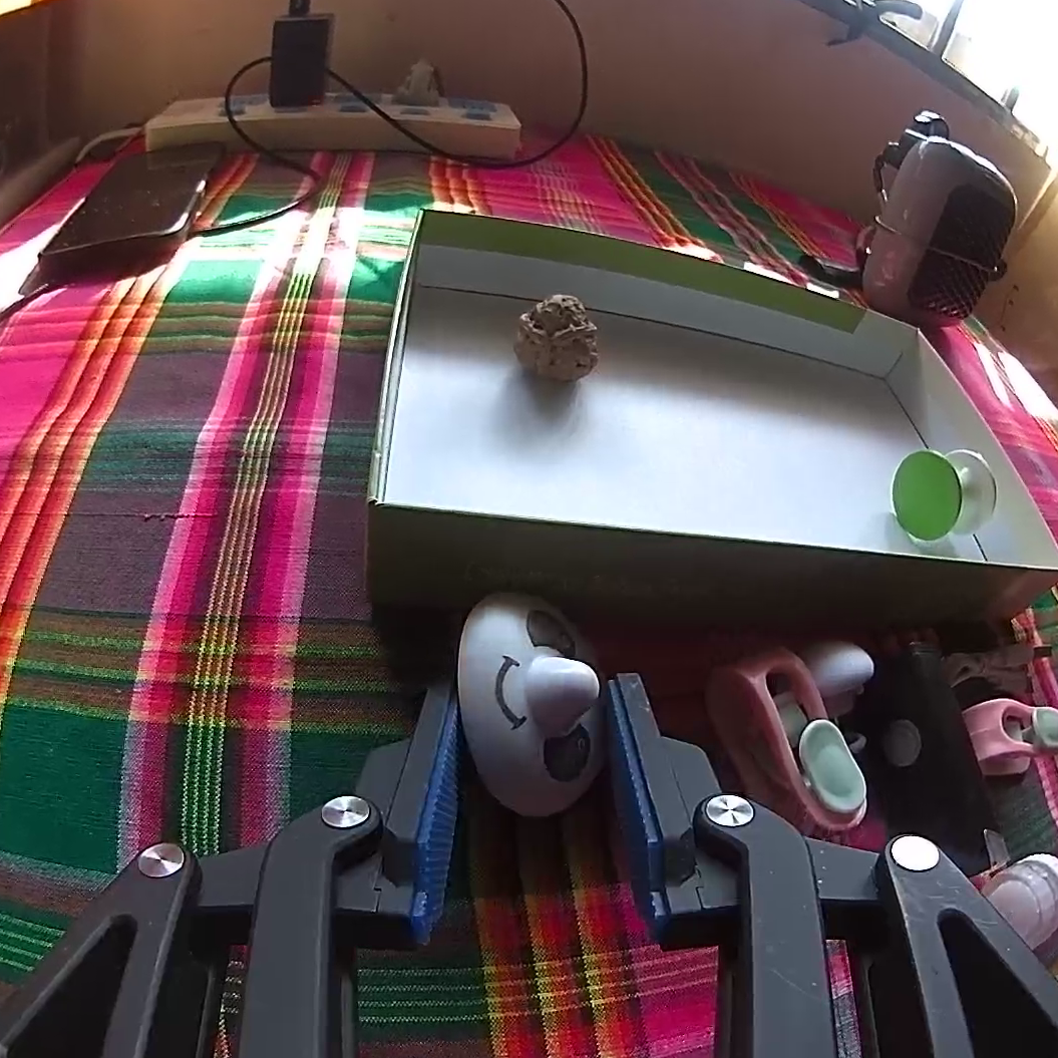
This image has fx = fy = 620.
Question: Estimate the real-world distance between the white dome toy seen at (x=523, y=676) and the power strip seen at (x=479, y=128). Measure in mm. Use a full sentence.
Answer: Going straight from the white dome toy seen at (x=523, y=676) to the power strip seen at (x=479, y=128) covers 370 mm.

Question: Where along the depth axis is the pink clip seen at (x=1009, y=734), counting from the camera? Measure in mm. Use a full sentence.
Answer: Relative to the camera, the pink clip seen at (x=1009, y=734) sits at a depth of 141 mm.

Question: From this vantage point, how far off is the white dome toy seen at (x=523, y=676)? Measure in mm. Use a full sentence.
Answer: The distance from the camera to the white dome toy seen at (x=523, y=676) comes out to 112 mm.

